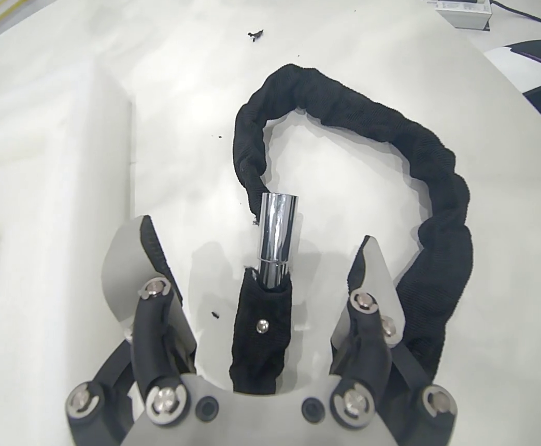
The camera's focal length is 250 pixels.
Looking through the camera, the point at (x=205, y=259) is about 0.16 m away.
Looking through the camera, the point at (x=114, y=121) is about 0.19 m away.
Looking through the camera, the point at (x=232, y=125) is about 0.20 m away.
Looking through the camera, the point at (x=33, y=60) is about 0.28 m away.
Looking through the camera, the point at (x=388, y=156) is about 0.17 m away.
Looking through the camera, the point at (x=265, y=53) is about 0.22 m away.
